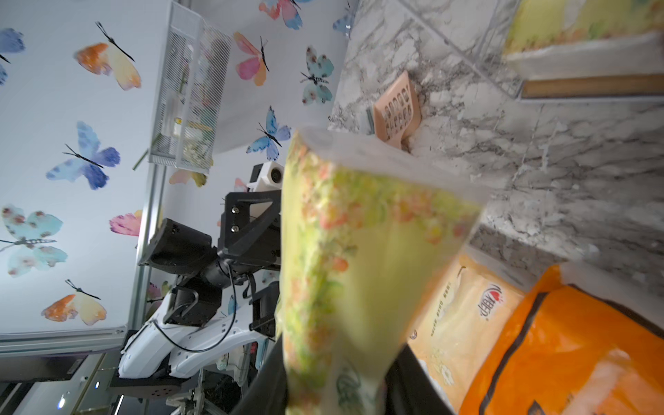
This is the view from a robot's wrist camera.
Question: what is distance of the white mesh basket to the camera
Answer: Roughly 0.427 m.

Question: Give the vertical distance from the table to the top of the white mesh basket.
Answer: Roughly 0.383 m.

